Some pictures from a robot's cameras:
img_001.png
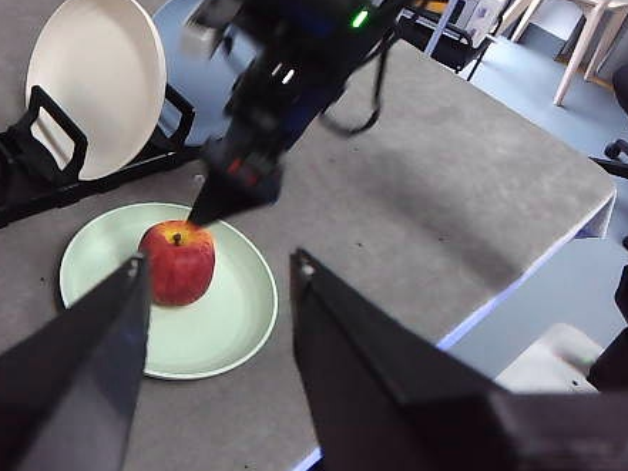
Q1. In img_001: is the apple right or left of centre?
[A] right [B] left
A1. [B]

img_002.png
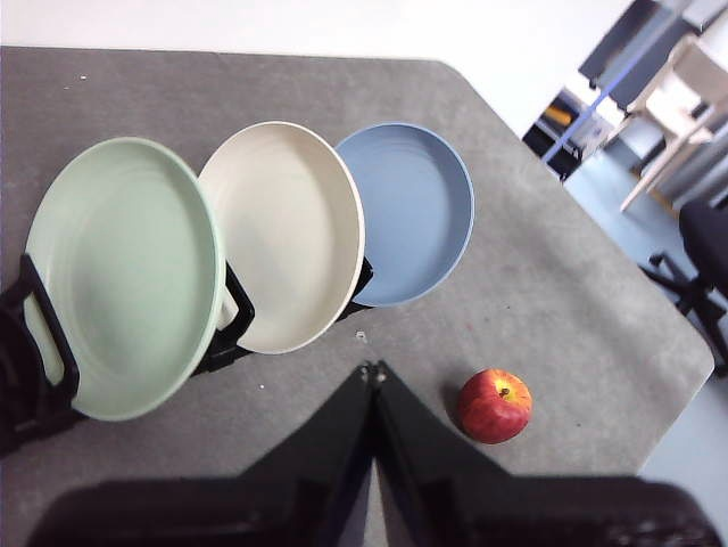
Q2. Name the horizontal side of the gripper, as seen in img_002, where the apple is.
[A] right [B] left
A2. [A]

